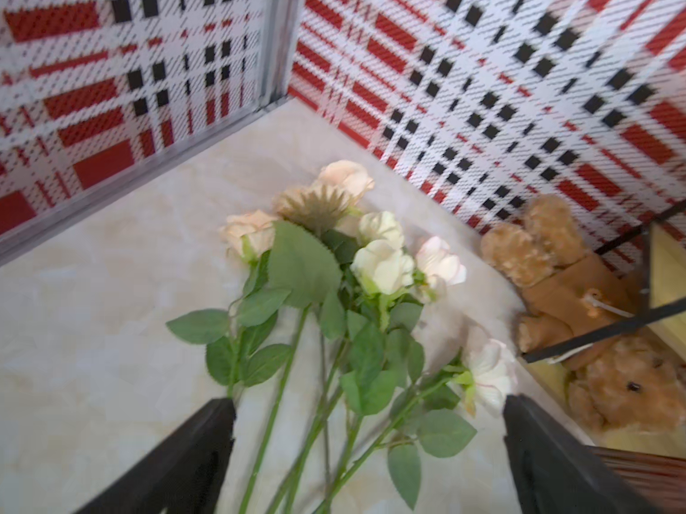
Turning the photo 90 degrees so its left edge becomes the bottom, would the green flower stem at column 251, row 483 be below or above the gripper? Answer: below
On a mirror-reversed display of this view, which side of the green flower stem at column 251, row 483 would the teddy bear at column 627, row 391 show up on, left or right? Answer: left
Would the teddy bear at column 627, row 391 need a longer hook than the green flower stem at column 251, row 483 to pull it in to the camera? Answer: yes
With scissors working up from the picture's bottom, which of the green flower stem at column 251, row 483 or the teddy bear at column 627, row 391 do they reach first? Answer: the green flower stem
